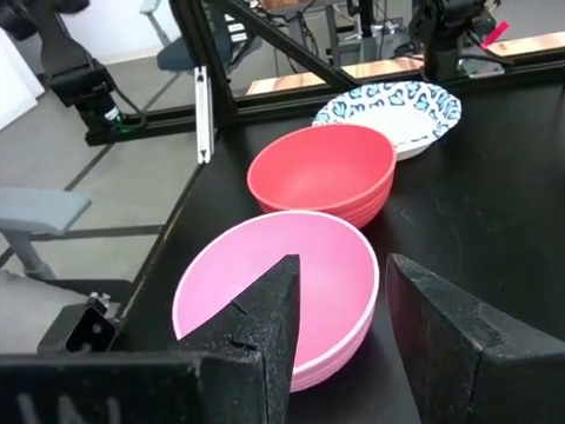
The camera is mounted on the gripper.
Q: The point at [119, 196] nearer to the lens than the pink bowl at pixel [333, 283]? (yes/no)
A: No
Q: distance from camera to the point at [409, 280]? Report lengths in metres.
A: I'd estimate 0.087 m.
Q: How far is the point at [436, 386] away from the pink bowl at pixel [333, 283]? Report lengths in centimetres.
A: approx 24.7 cm
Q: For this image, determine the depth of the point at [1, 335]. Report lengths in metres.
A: Roughly 0.664 m.
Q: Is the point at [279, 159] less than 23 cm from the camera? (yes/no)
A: No
